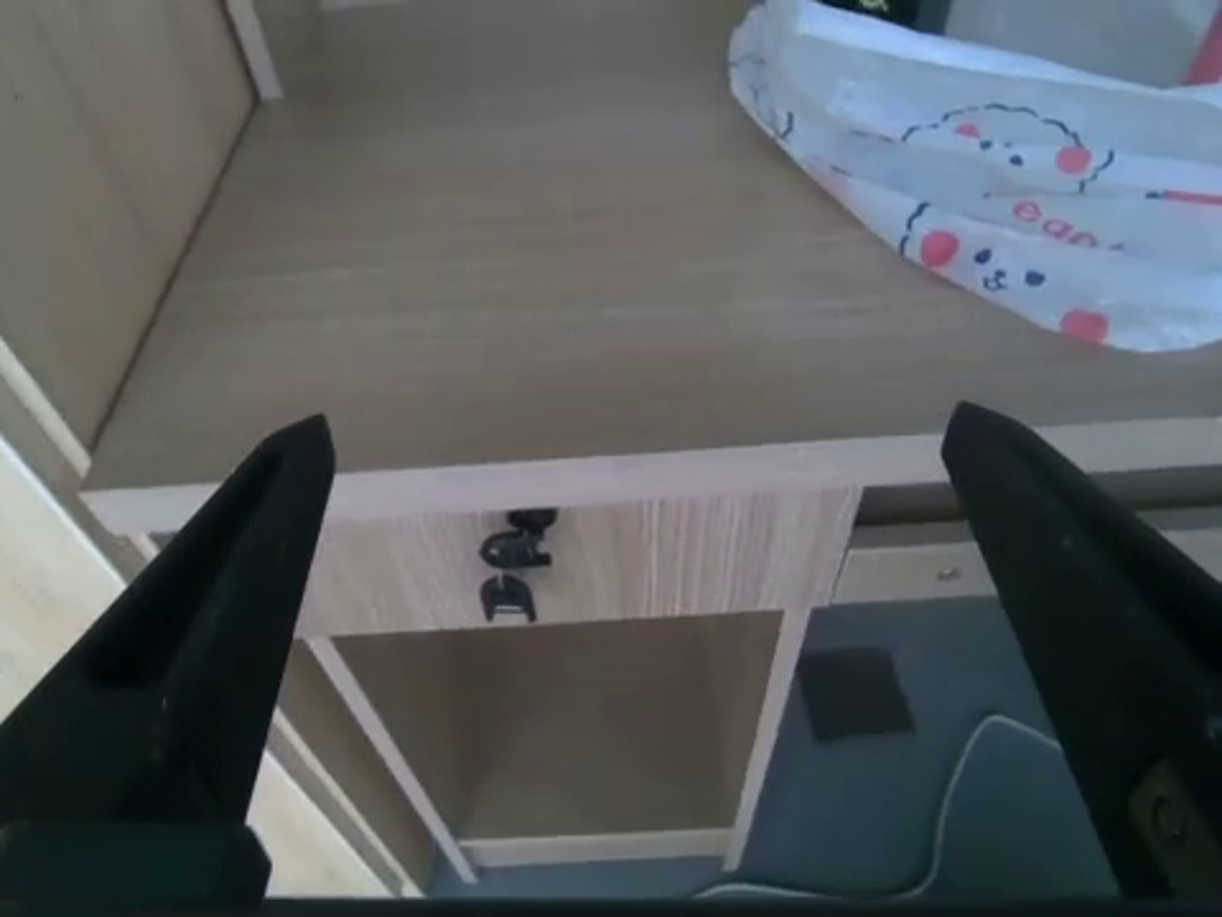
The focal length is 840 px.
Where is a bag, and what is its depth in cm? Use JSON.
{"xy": [1144, 212], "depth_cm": 30.5}
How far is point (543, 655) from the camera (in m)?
0.885
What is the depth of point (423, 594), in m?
0.410
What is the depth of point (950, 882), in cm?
84.4
